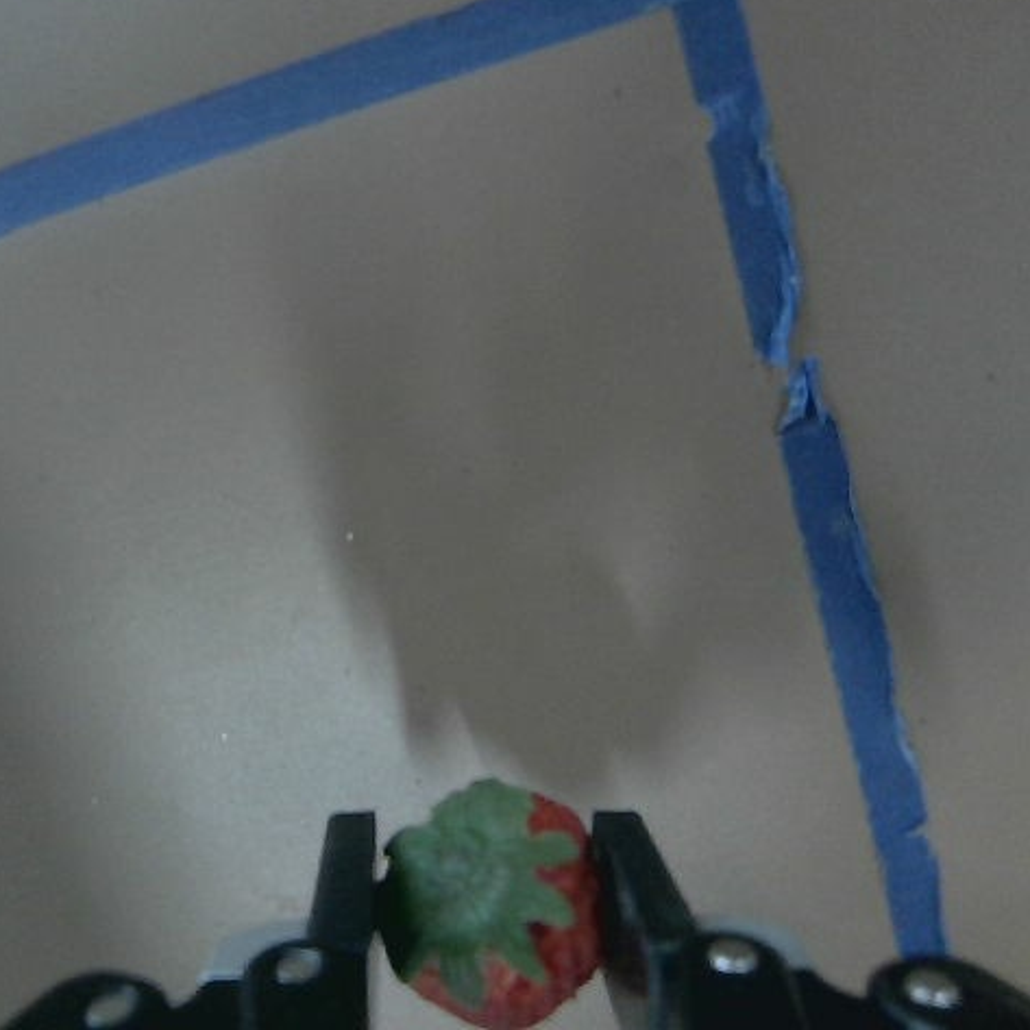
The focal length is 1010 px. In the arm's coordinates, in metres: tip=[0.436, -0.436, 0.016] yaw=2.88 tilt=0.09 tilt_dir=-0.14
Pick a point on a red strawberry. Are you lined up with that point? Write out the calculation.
Red strawberry: at (488, 889)
Going straight down, the gripper lands at: (484, 874)
Error right in the picture: about 0.002 m
Error up in the picture: about 0.010 m
Picture right, in the arm's axes = (cos(yaw), sin(yaw)) = (cos(2.88), sin(2.88)) = (-0.966, 0.259)
Picture up, in the arm's axes = (-sin(yaw), cos(yaw)) = (-0.259, -0.966)
Move = error right * picture right + error up * picture up = 0.002 * (-0.966, 0.259) + 0.010 * (-0.259, -0.966) = (-0.005, -0.009) m
Goal = tip + move = (0.436, -0.436) + (-0.005, -0.009) = (0.431, -0.445) m
Length of the move = sqrt((-0.005)^2 + (-0.009)^2) = 0.010 m
Lined up (within 0.02 m)? 0.010 < 0.02, so yes
